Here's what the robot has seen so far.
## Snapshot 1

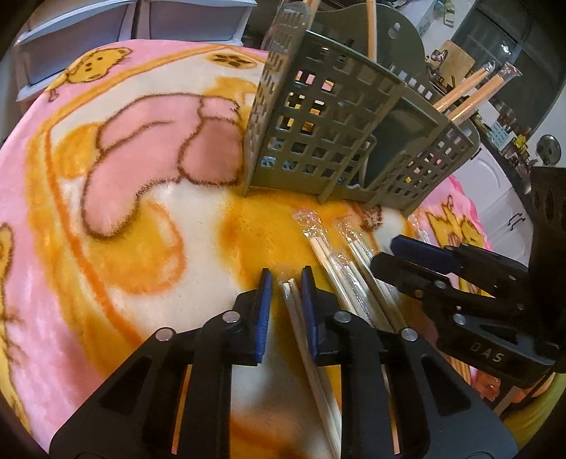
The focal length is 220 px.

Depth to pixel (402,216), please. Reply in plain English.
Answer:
201 millimeters.
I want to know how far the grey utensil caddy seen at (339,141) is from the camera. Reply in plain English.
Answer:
Its depth is about 121 millimeters.
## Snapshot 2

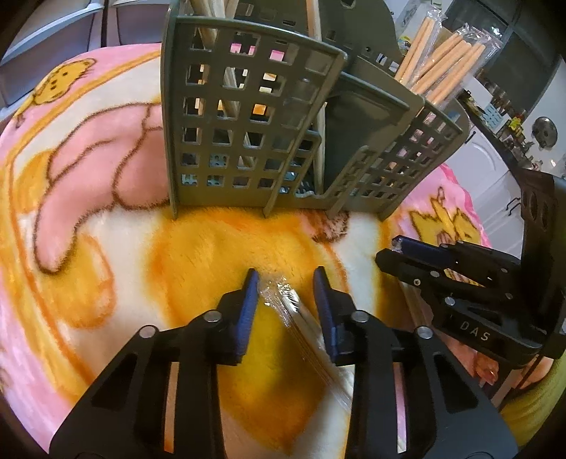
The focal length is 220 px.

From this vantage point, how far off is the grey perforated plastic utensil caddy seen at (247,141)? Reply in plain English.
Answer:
Around 96 millimeters.
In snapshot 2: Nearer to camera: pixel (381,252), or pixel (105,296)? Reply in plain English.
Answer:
Pixel (105,296).
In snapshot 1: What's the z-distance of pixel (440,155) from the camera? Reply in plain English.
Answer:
Pixel (440,155) sits about 138 millimeters away.
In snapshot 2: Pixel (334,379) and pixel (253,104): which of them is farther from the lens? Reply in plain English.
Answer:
Looks like pixel (334,379).
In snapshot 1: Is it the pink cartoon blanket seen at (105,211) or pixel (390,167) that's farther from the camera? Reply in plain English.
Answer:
I'd go with pixel (390,167).
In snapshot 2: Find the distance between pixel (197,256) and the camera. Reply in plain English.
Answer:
Somewhere near 114 millimeters.
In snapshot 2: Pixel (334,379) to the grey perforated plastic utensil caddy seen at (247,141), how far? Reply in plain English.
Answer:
Just about 135 millimeters.
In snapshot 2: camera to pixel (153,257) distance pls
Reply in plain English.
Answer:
I'd say 104 millimeters.
